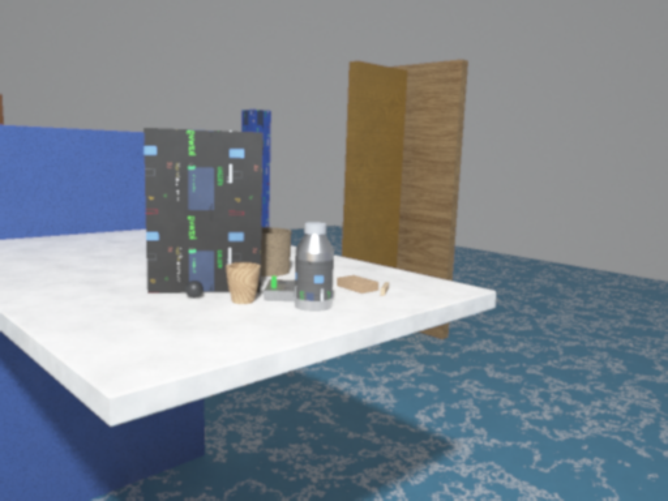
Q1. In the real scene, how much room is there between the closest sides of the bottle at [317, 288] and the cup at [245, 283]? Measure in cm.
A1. around 5.2 cm

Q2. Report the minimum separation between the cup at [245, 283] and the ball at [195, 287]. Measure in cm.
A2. around 4.1 cm

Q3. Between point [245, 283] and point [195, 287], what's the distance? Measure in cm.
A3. around 8.1 cm

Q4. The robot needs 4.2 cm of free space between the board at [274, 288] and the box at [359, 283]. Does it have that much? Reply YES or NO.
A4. YES

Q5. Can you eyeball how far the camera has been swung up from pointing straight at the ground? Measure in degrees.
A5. around 80°

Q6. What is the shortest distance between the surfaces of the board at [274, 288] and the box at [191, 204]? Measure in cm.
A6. around 1.0 cm

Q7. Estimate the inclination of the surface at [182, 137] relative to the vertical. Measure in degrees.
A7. around 0°

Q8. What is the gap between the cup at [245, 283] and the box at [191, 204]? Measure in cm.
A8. around 2.7 cm

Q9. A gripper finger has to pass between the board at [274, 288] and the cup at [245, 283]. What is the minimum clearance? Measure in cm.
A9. around 1.1 cm

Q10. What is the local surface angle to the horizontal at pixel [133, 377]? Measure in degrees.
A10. around 0°

